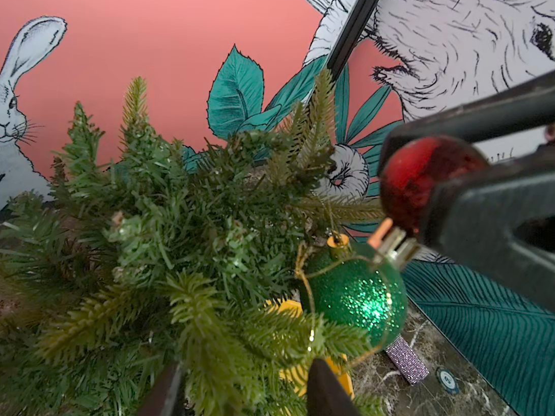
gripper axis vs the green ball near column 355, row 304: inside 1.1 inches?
No
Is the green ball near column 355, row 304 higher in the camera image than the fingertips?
Yes
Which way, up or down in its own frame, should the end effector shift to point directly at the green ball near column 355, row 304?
Down
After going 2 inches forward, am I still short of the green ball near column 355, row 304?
Yes
